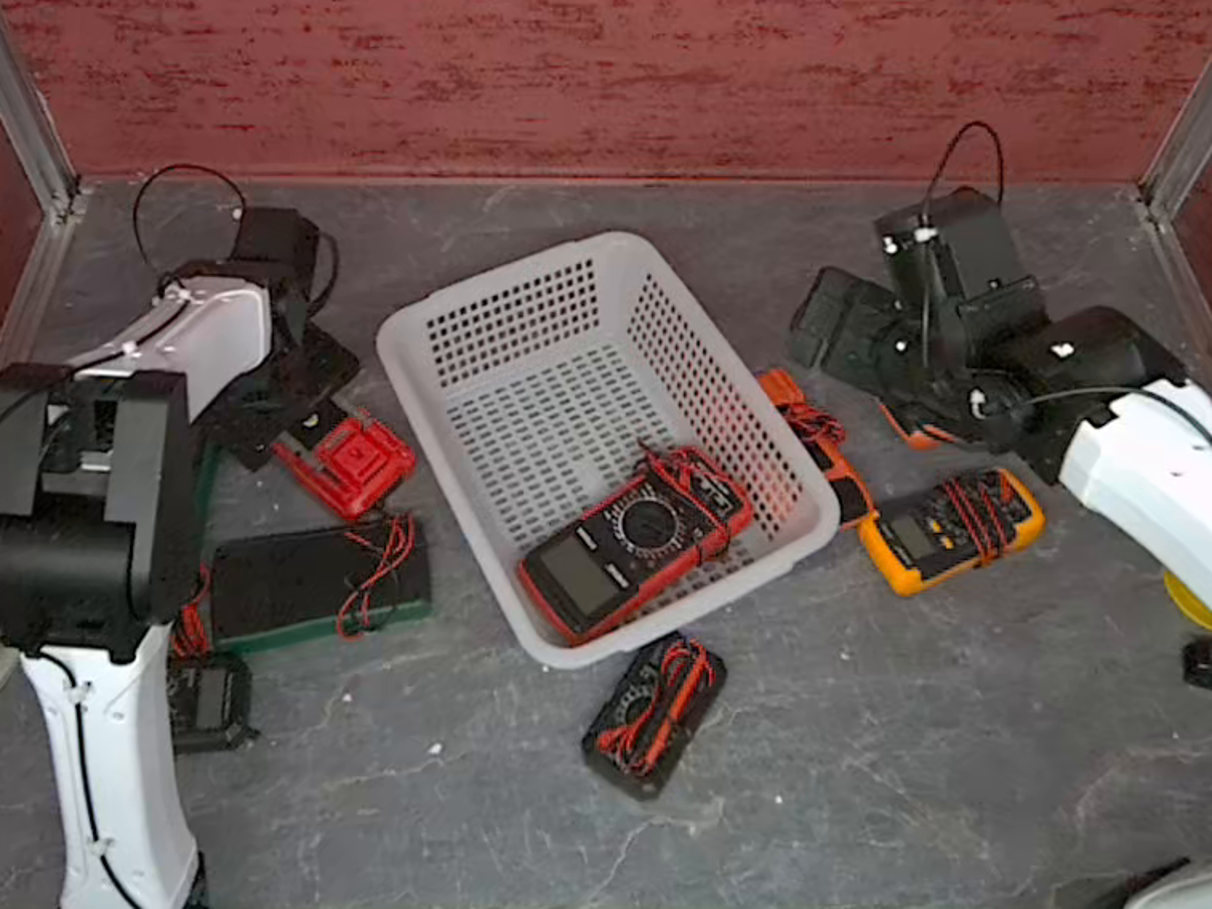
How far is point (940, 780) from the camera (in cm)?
85.2
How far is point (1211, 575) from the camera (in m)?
0.50
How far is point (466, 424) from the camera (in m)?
1.04
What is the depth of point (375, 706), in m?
0.88
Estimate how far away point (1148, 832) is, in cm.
82.6
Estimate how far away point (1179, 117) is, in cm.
120.2
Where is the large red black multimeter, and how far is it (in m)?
(681, 508), 0.937 m
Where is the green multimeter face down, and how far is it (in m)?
(375, 567), 0.910 m
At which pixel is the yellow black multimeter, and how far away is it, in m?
(918, 540), 0.939 m
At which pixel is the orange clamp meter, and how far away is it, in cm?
(822, 431), 98.3 cm
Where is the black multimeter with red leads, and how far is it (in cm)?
(650, 719), 83.3 cm
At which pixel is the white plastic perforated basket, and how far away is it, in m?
(618, 372), 1.072 m
